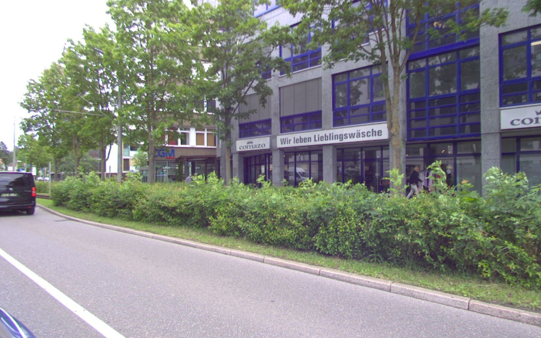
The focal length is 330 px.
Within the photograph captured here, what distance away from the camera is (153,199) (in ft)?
32.2

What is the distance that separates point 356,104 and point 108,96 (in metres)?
22.1

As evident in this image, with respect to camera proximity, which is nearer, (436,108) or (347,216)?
(347,216)

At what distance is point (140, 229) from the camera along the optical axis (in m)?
9.72

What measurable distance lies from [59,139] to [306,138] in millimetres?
31193

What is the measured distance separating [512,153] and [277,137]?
38.3 feet

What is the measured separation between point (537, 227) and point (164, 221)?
8.96m

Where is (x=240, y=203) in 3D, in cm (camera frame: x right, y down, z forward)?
(-69, 79, 786)

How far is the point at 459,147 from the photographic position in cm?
1585

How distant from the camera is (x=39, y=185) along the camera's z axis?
46.2 ft

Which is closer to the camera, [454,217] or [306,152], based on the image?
[454,217]

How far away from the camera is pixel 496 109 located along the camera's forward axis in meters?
12.2

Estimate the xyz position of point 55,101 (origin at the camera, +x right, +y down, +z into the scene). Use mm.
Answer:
(-21299, -6513, 33545)

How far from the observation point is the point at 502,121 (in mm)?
11956

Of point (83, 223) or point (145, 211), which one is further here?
point (83, 223)

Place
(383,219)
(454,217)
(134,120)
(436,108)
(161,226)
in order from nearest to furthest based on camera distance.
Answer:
(454,217), (383,219), (161,226), (436,108), (134,120)

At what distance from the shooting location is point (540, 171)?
13.4m

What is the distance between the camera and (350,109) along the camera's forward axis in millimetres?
16689

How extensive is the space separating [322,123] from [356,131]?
2203mm

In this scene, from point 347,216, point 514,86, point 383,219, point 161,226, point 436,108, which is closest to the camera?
point 383,219

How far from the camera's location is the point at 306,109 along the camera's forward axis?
18501 mm

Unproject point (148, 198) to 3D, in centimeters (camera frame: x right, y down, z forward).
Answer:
(-356, 84, 982)

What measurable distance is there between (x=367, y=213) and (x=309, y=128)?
13.2m
